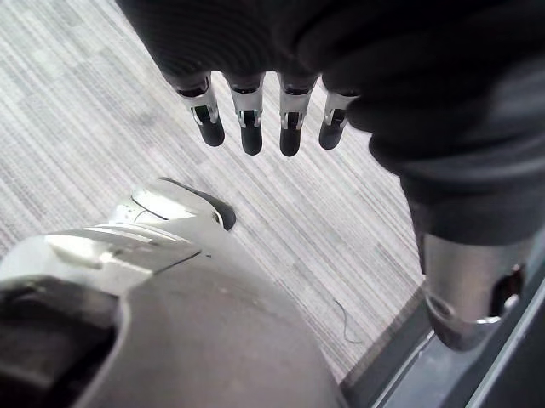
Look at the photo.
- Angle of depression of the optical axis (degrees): 76 degrees
